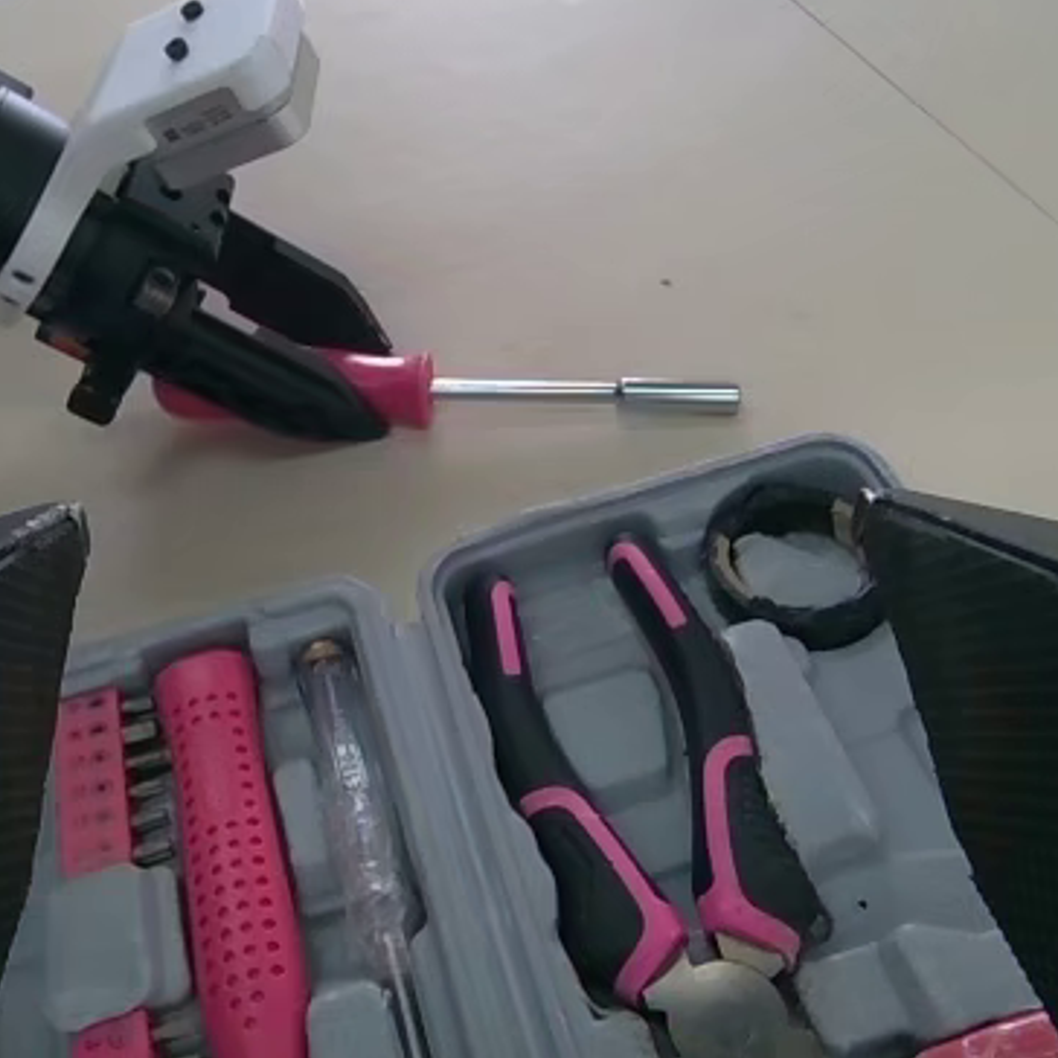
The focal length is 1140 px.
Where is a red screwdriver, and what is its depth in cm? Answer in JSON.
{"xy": [405, 388], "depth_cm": 34.1}
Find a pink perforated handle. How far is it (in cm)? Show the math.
Pixel: (236, 893)
Opposite edges: (187, 887), (285, 871)
Size in pixels = √((285 − 187)² + (887 − 871)²) = 99 px
Actual size ≈ 2.1 cm
Depth = focal length × actual size / size in pixels = 1140 × 2.1 / 99 = 24.2 cm
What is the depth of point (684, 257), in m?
0.382
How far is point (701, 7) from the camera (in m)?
0.487
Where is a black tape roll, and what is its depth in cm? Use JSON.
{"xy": [760, 510], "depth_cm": 28.7}
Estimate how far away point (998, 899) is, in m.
0.081
